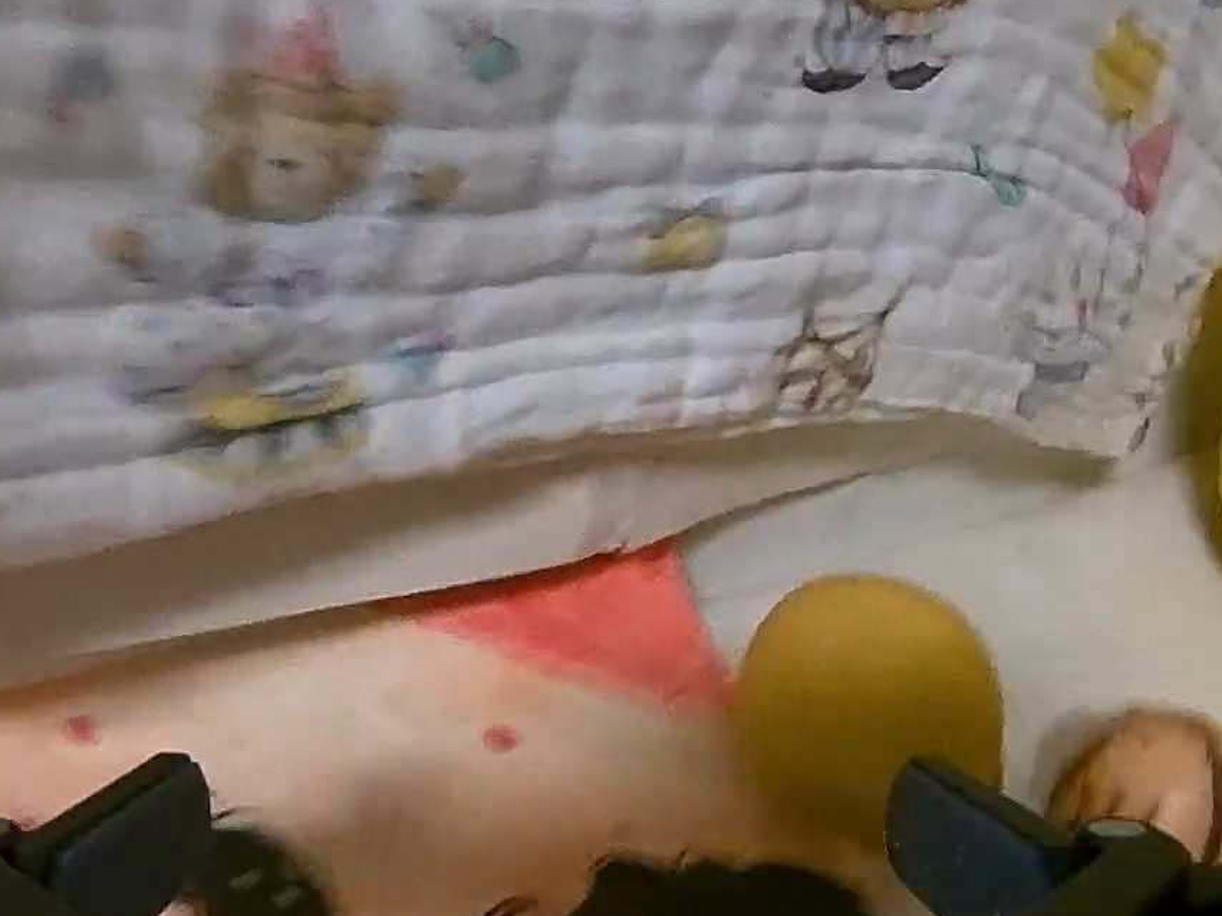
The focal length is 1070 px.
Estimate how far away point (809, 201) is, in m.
0.20
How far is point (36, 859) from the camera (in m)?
0.10
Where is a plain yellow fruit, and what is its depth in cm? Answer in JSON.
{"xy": [862, 674], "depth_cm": 20.6}
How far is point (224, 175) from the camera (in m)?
0.15
